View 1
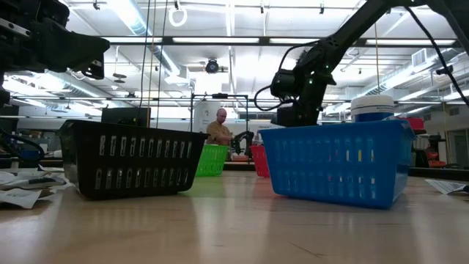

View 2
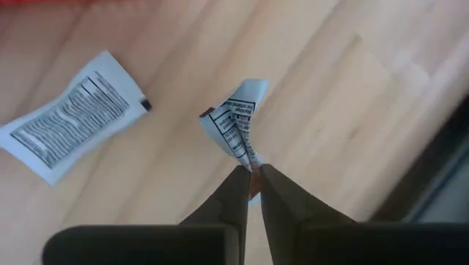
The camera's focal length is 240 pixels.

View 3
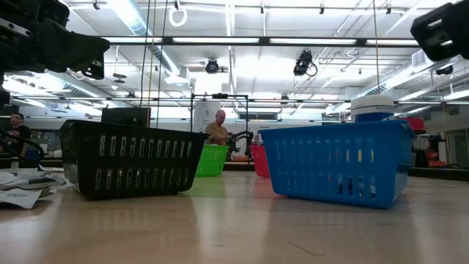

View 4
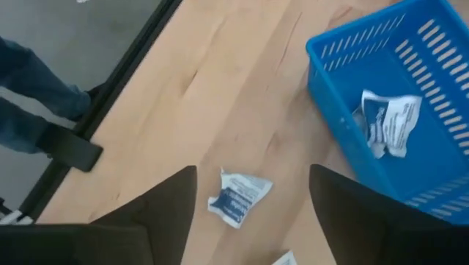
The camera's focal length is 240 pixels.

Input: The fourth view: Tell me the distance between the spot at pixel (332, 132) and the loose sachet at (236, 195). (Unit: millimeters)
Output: Roughly 101 millimetres.
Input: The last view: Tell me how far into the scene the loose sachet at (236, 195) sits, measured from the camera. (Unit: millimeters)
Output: Roughly 200 millimetres.
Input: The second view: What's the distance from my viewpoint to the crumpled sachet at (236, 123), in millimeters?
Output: Roughly 98 millimetres.
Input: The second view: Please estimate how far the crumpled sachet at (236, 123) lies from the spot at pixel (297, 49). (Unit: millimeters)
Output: Roughly 65 millimetres.
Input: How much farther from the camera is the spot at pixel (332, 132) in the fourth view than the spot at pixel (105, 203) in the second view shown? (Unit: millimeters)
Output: 89 millimetres.
